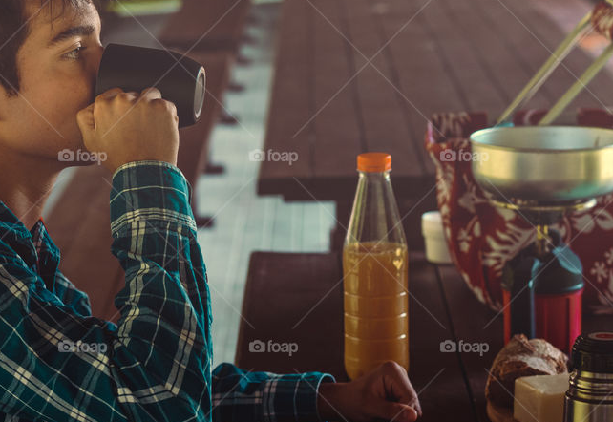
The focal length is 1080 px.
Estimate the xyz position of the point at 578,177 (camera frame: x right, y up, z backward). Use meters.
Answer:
(0.34, 0.04, -1.37)

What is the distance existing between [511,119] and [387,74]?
1.71 m

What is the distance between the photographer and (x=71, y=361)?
103cm

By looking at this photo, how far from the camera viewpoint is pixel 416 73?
3.58 metres

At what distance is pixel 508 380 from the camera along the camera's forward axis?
127 centimetres

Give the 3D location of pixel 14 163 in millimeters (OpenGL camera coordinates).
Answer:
(-338, 55, -1238)

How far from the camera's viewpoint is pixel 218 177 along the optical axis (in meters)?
5.24

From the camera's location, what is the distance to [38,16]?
120 centimetres

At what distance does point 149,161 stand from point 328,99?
2030mm

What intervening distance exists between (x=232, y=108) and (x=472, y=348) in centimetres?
508

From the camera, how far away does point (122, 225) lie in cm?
115

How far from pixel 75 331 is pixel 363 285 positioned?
19.6 inches

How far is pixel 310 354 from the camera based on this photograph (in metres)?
1.53

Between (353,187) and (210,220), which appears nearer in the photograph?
(353,187)

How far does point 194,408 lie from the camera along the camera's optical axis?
105cm

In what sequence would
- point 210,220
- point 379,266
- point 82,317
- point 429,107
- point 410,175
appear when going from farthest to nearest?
point 210,220, point 429,107, point 410,175, point 379,266, point 82,317

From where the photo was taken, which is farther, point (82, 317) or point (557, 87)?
point (557, 87)

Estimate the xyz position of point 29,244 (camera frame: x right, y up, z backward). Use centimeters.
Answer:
(-32, -4, -124)

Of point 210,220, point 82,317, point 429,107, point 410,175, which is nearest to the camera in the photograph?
point 82,317

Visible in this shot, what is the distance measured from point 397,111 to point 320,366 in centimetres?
164

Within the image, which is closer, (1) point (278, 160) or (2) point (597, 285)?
(2) point (597, 285)

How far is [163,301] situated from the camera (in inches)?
42.3

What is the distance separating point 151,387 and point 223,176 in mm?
4255
